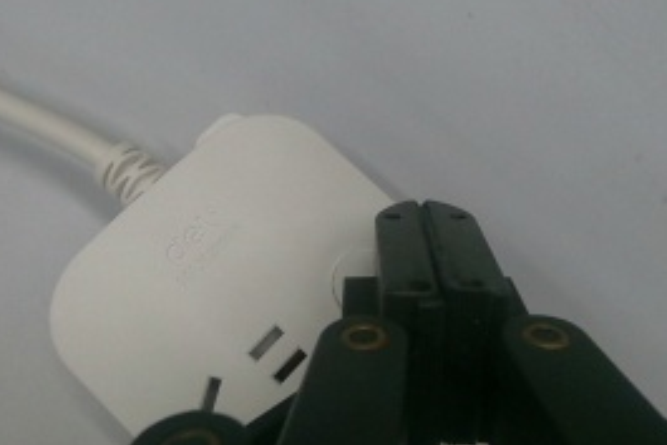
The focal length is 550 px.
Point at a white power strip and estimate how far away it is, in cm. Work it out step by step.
Pixel: (195, 300)
Edges: (105, 403), (347, 161)
Size in the image = √((347 − 105)² + (403 − 161)²) = 342 px
True size ≈ 7.0 cm
Distance = focal length × true size ÷ size in the image = 550 × 7.0 ÷ 342 = 11.3 cm
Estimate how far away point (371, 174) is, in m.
0.16
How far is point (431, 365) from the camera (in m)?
0.08
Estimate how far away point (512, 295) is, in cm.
7.8
